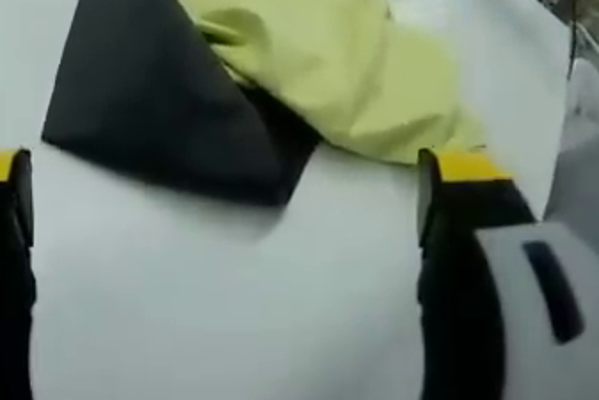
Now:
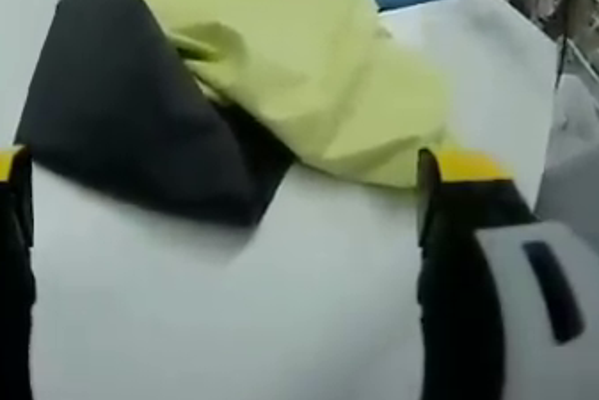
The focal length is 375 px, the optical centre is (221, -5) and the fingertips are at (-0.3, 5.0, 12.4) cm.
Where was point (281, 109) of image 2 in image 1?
[305, 91]
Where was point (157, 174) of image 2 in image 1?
[185, 157]
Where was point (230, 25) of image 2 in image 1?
[253, 11]
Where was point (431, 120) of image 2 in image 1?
[449, 100]
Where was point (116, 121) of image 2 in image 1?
[145, 106]
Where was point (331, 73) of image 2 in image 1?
[352, 57]
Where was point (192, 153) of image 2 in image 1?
[220, 136]
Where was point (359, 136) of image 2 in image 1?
[382, 115]
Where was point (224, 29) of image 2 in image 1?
[248, 14]
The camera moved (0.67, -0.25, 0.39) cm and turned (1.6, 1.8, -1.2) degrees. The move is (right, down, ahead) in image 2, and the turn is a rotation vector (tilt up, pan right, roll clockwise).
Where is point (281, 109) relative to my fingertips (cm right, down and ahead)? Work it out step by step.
In image 1: (305, 91)
Lens distortion: too large to triangulate
Depth ≈ 20.4 cm
Right of the camera ≈ 3.4 cm
Down from the camera ≈ 6.5 cm
Offset = (right, down, depth) − fingertips = (3.4, 6.5, 20.4) − (-0.3, 5.0, 12.4) = (3.7, 1.5, 8.0) cm
Between the fingers? no
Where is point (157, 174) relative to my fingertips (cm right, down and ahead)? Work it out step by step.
In image 1: (185, 157)
Lens distortion: too large to triangulate
Depth ≈ 15.9 cm
Right of the camera ≈ -3.0 cm
Down from the camera ≈ 8.4 cm
Offset = (right, down, depth) − fingertips = (-3.0, 8.4, 15.9) − (-0.3, 5.0, 12.4) = (-2.7, 3.4, 3.5) cm
Between the fingers? no
